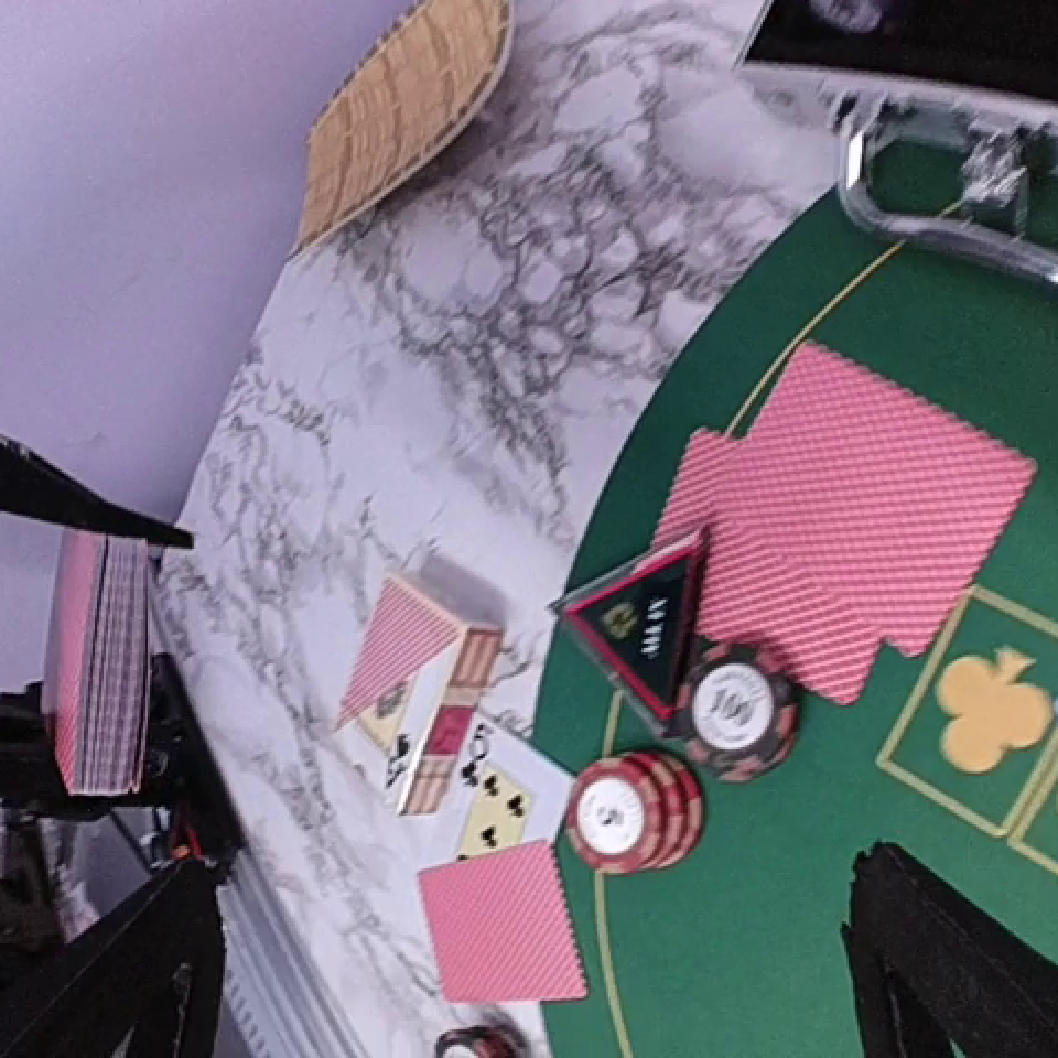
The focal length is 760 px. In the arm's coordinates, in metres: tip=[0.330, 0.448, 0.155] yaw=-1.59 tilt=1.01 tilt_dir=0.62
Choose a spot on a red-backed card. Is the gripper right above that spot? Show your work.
Red-backed card: at (497, 909)
Where the gripper would land: (869, 806)
Gap right in the image ≈ -0.152 m
Gap up in the image ≈ -0.045 m
Image right, in the arm's axes = (cos(yaw), sin(yaw)) = (cos(-1.59), sin(-1.59)) = (-0.019, -1.000)
Image up, in the arm's axes = (-sin(yaw), cos(yaw)) = (1.000, -0.019)
Move = gap right × image right + gap up × image up = -0.152 × (-0.019, -1.000) + (-0.045) × (1.000, -0.019) = (-0.042, 0.153) m
New position = tip + move = (0.330, 0.448) + (-0.042, 0.153) = (0.288, 0.601) m
Length of the move = √((-0.042)² + 0.153²) = 0.159 m
Lined up (within 0.02 m)? 0.159 ≥ 0.02, so no
